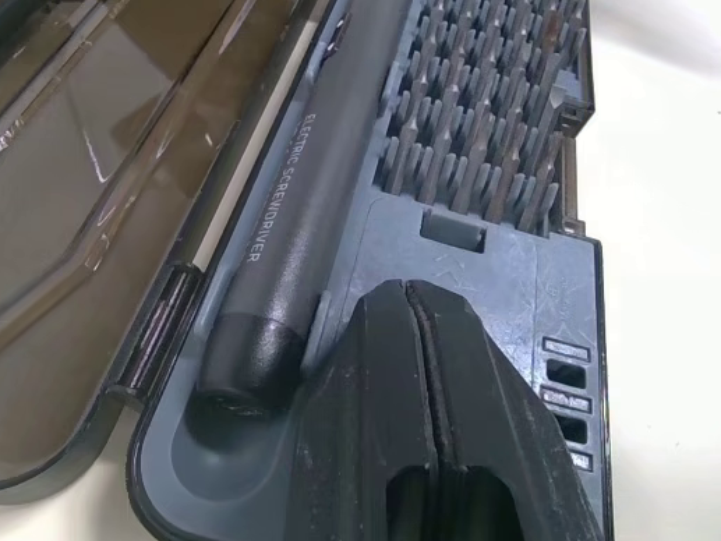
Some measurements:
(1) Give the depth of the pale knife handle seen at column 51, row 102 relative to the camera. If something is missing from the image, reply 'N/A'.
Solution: N/A
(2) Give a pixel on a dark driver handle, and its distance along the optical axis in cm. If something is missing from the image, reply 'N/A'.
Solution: column 311, row 183, 10.9 cm
